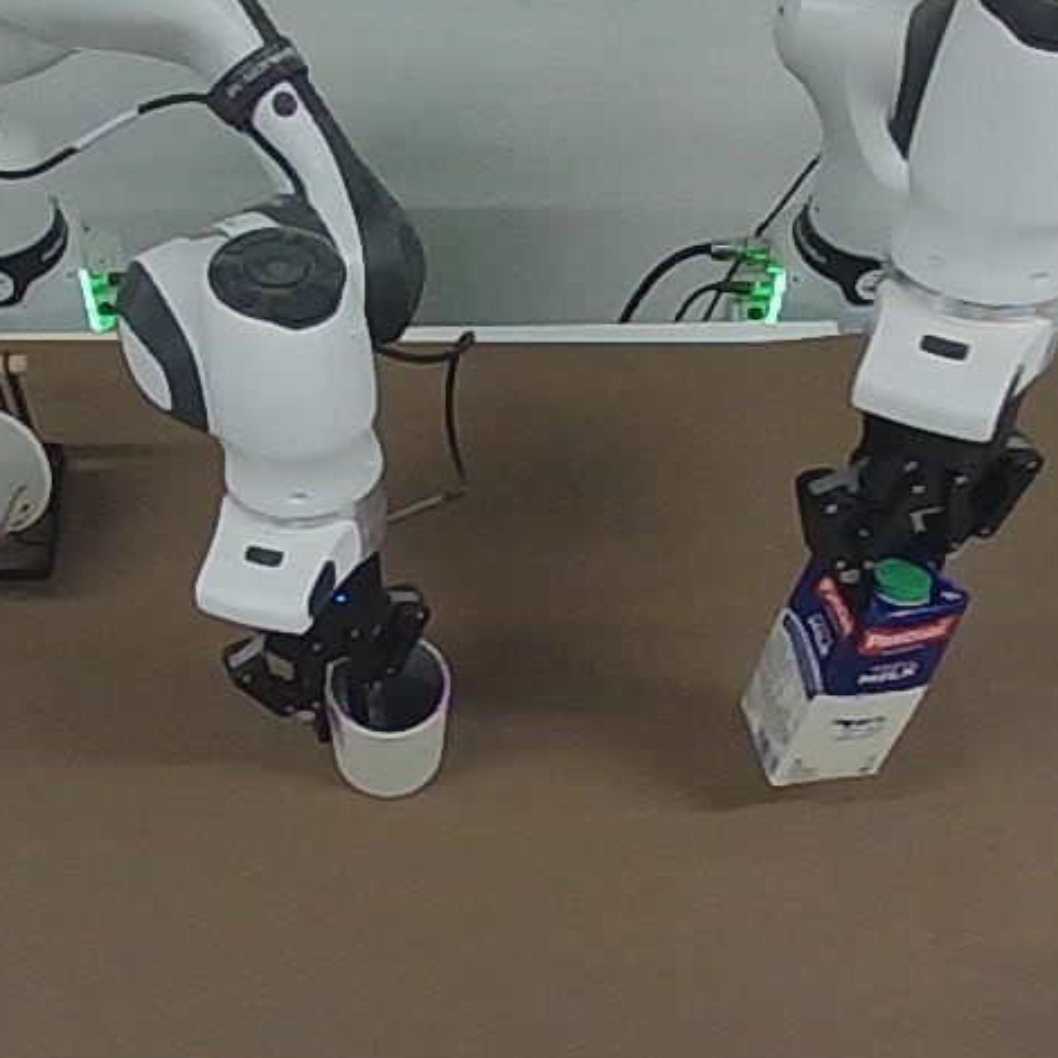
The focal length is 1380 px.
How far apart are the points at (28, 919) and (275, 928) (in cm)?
16.5
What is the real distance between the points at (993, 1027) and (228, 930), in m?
0.501
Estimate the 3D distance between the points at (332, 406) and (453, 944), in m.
0.398
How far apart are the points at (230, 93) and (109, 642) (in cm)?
43.0
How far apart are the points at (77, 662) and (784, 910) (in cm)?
54.3
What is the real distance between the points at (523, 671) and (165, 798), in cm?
27.9
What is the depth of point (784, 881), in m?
0.945
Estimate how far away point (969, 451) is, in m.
0.689
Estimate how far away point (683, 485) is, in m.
1.154
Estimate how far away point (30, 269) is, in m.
1.278
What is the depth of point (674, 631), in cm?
107.0
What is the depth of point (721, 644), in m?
1.063
